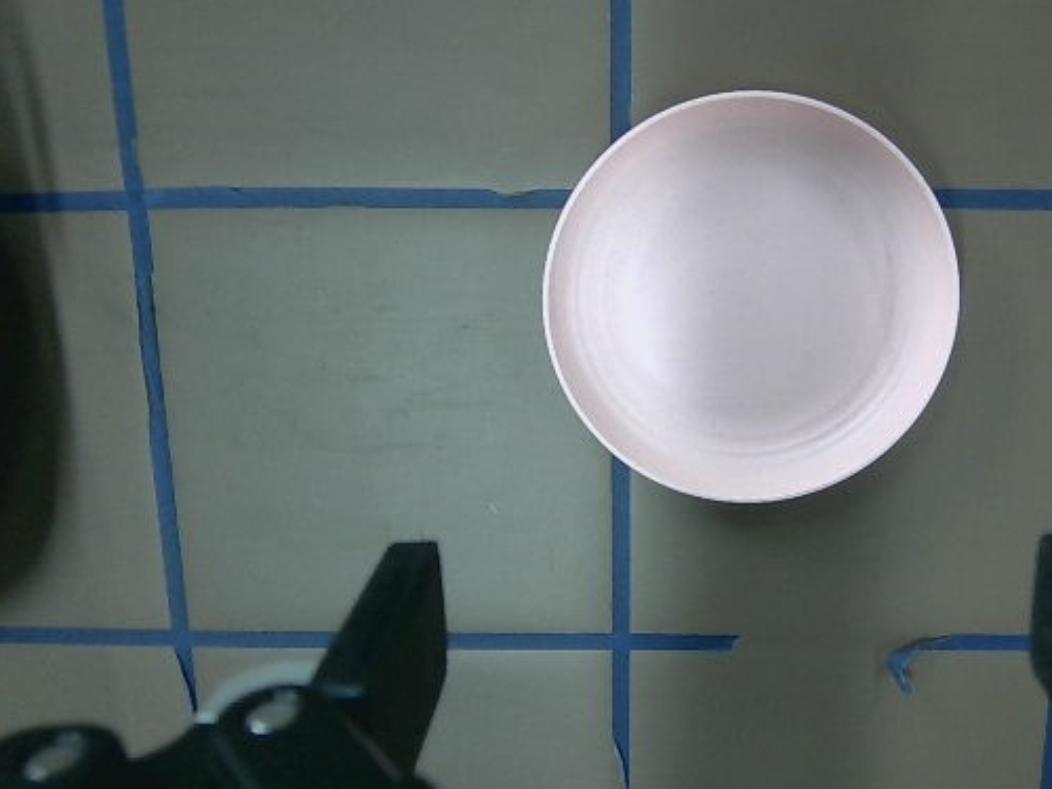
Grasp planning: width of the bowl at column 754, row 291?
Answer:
19.6 cm
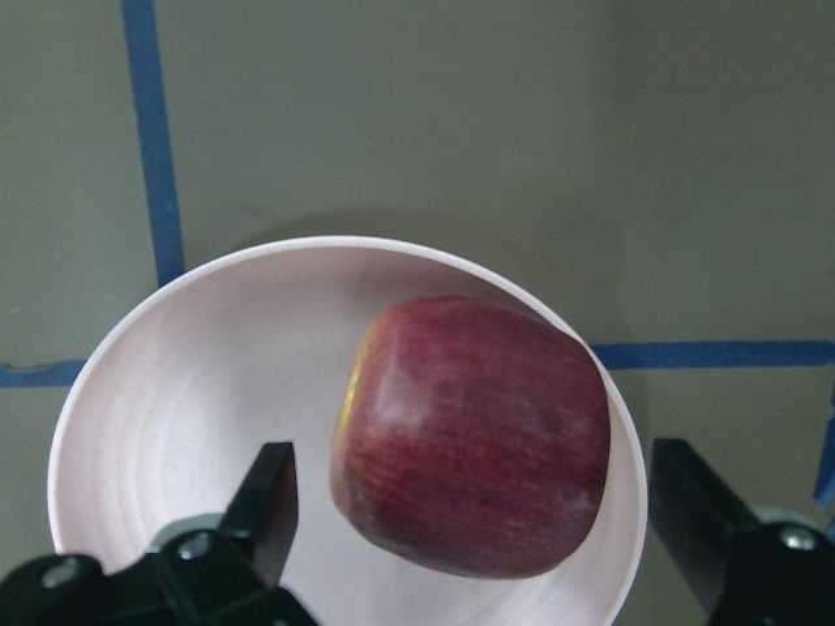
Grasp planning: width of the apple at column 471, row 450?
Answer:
6.8 cm
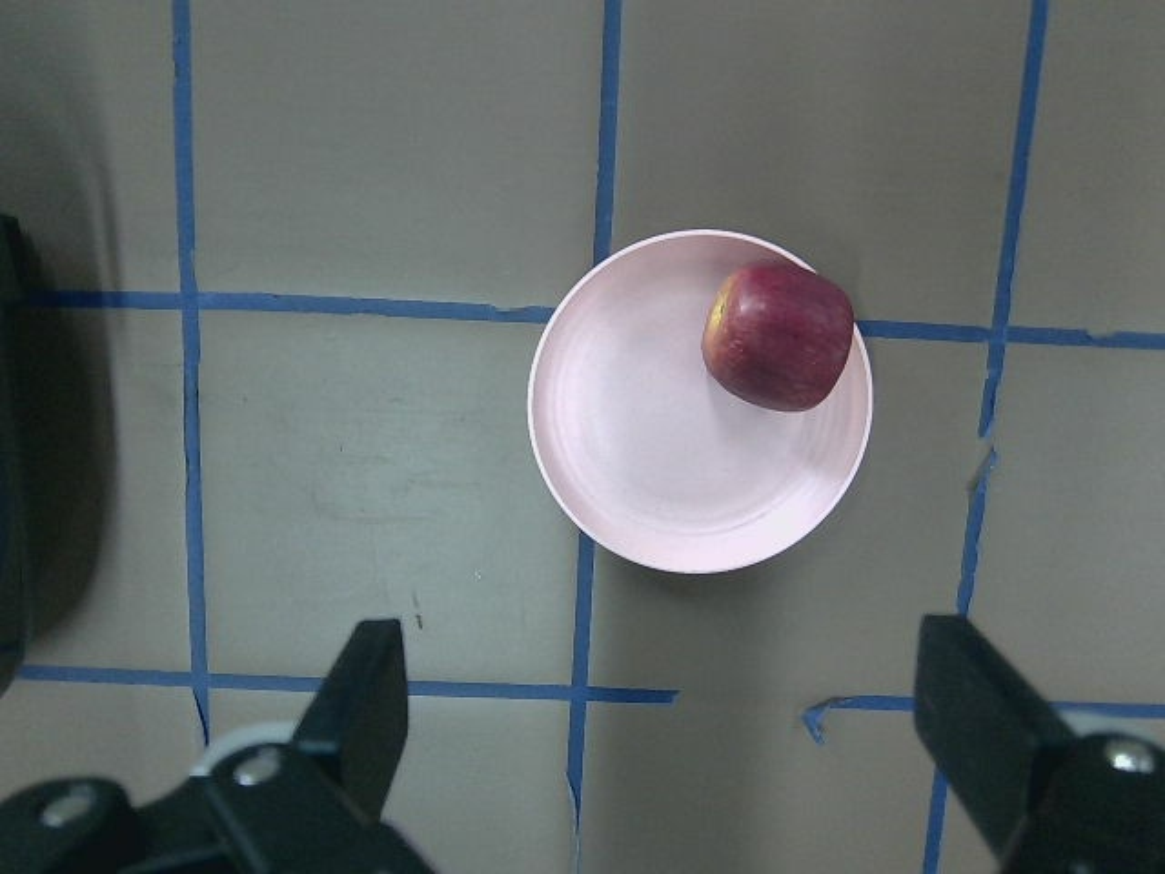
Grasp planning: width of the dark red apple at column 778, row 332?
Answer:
7.5 cm
